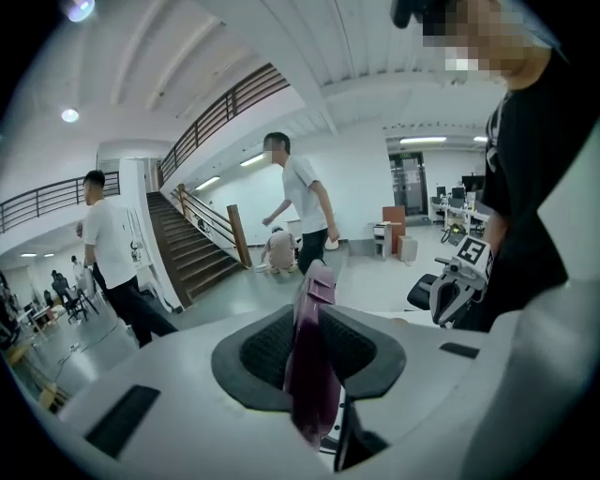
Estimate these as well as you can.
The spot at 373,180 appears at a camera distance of 264 cm.
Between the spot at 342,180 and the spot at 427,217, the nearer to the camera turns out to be the spot at 342,180.
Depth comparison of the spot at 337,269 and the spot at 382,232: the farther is the spot at 382,232.
